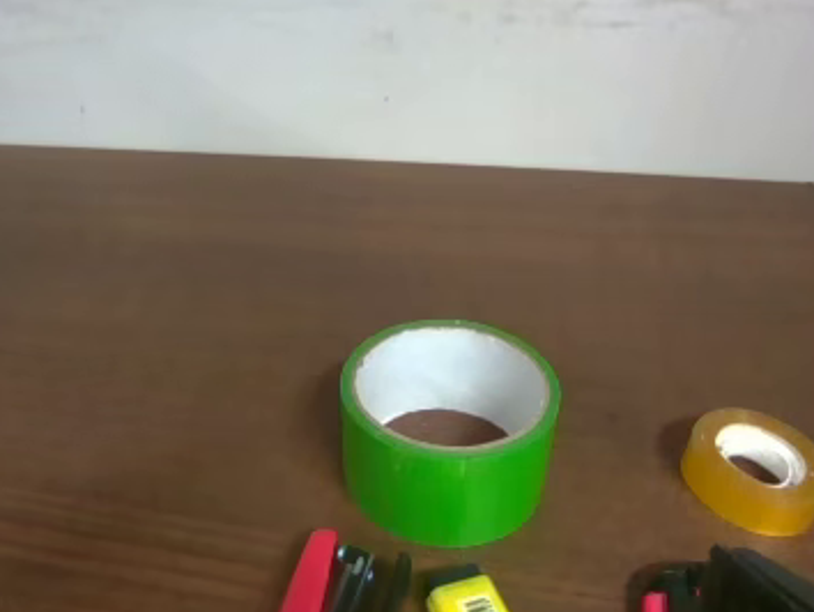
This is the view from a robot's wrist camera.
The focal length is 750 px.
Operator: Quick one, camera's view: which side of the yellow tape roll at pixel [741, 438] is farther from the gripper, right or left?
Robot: right
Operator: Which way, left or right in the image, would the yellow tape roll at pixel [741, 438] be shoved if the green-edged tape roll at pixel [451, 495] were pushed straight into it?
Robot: right
